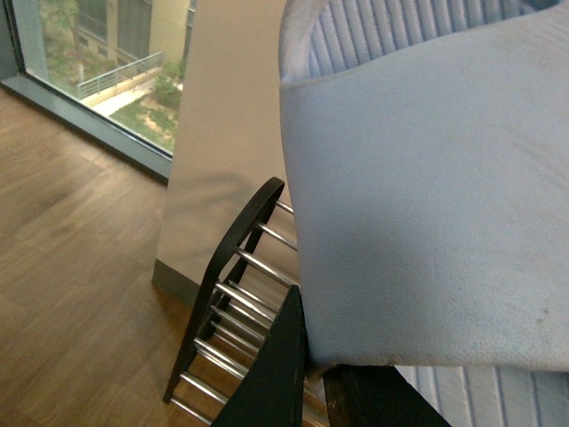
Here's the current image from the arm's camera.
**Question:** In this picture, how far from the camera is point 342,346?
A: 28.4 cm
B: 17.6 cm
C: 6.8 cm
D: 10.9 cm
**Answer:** C

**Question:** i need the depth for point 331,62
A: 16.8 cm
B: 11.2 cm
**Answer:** B

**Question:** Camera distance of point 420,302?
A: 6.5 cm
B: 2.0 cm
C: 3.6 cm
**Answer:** A

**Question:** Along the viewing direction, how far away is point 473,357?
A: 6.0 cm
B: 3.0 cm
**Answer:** A

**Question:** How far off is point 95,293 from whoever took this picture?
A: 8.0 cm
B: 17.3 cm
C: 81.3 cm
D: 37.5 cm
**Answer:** C

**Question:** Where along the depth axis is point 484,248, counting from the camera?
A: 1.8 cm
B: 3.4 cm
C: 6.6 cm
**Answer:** C

